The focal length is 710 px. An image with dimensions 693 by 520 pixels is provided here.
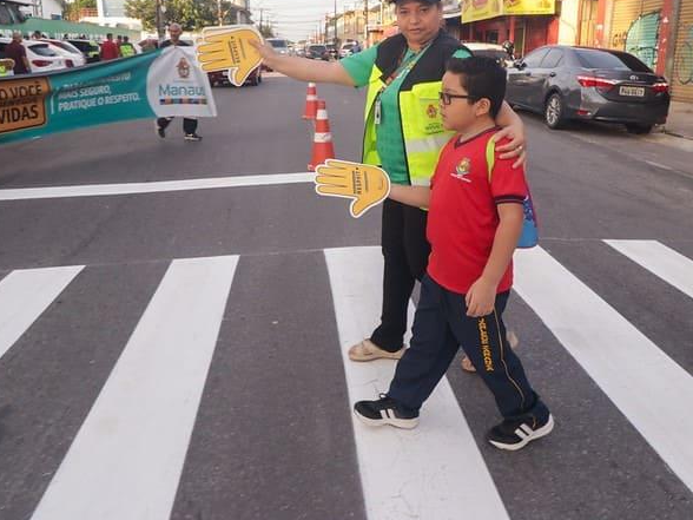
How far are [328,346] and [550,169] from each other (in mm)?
6122

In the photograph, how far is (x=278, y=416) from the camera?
3248mm

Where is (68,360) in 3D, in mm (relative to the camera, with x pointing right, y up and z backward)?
(-1509, -545, -3788)

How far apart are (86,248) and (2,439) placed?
116 inches

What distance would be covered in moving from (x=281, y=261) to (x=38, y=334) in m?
1.94

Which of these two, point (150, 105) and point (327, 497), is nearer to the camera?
point (327, 497)

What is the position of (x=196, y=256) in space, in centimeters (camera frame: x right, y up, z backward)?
(-119, 3, -556)

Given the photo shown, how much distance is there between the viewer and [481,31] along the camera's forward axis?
40.9 meters

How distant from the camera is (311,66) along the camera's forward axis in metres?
3.49

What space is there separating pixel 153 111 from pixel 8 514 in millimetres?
9171

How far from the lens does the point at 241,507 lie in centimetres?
262

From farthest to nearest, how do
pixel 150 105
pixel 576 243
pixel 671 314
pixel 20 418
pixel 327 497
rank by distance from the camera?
pixel 150 105 → pixel 576 243 → pixel 671 314 → pixel 20 418 → pixel 327 497

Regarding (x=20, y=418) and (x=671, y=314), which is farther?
(x=671, y=314)

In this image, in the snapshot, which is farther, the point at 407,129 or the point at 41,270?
the point at 41,270

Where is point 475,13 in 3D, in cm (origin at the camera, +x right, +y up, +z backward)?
(663, 1270, -3708)

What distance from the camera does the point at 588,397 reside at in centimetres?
347

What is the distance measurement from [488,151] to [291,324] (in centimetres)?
211

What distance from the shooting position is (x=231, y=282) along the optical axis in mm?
4985

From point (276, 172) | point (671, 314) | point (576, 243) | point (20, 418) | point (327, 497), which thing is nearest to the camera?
point (327, 497)

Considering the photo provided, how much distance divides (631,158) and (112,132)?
855cm

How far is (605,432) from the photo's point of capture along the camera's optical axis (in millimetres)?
3187

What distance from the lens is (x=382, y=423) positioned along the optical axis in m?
3.14

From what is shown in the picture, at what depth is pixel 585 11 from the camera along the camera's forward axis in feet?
82.9
